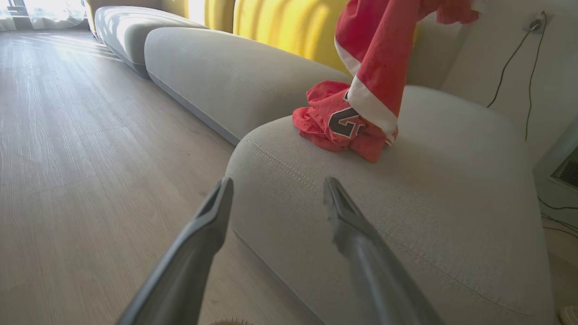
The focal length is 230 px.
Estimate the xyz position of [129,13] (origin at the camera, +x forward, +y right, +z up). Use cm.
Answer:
(155.3, -115.5, 108.5)

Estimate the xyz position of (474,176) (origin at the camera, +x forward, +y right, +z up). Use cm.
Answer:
(42.5, 34.8, -2.6)

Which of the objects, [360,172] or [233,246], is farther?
[233,246]

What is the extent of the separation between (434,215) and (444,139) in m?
0.284

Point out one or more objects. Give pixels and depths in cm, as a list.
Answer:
- crumpled red jersey (330, 124): 39.2 cm
- seat (430, 192): 37.0 cm

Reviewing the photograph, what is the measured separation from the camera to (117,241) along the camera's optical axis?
0.583 m

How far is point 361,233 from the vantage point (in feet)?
0.265

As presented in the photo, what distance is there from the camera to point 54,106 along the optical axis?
1.066 metres

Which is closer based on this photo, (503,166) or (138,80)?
(503,166)

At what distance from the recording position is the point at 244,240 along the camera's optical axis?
52.9cm

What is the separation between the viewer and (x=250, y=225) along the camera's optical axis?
48.9 cm

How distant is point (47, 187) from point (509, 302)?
1119 mm

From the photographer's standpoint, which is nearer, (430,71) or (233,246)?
(233,246)

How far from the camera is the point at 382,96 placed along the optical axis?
0.317m

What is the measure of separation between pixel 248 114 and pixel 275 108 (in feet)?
0.374

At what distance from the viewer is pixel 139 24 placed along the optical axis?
134.0 cm

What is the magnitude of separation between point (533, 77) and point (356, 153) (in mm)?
1318

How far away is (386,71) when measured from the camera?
0.301 metres
